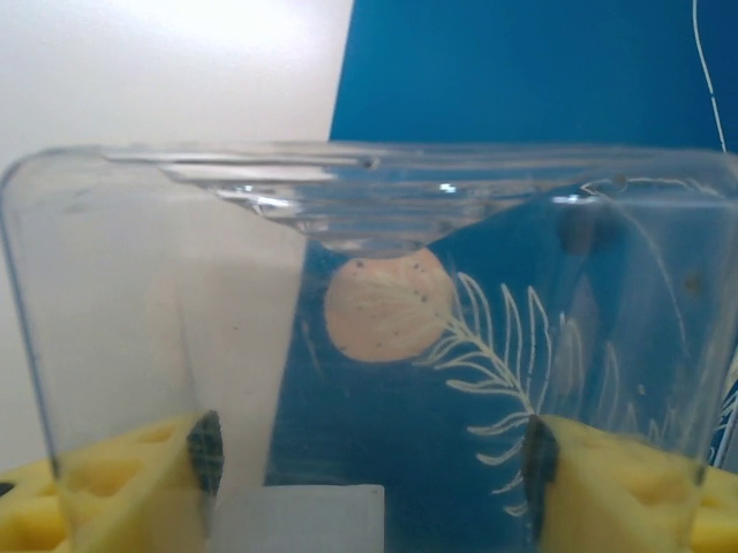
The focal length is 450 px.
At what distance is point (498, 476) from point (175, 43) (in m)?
0.208

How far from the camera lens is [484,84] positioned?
0.167 m

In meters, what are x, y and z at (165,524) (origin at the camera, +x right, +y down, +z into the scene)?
(-0.033, 0.040, 0.073)

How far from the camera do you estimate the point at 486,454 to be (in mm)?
197

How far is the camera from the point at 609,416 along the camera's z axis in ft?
0.655

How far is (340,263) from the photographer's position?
0.162 metres

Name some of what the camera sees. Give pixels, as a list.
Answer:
- clear plastic bottle (369, 230)
- white label (294, 520)

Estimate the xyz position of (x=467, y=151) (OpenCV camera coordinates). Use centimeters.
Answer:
(3.8, -4.7, 17.0)

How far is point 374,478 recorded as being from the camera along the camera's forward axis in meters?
0.182

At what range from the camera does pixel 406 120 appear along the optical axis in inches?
6.29

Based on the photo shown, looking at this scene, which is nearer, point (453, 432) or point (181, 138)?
point (181, 138)

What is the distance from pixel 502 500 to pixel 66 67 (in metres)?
0.231

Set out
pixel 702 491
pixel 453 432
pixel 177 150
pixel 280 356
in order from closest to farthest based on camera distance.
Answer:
pixel 702 491, pixel 177 150, pixel 280 356, pixel 453 432

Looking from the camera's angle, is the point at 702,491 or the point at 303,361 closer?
the point at 702,491

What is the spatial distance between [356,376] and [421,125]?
0.095 metres

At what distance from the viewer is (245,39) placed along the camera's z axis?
13.9 centimetres

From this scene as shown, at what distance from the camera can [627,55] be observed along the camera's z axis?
185 millimetres

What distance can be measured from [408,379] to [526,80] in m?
0.124
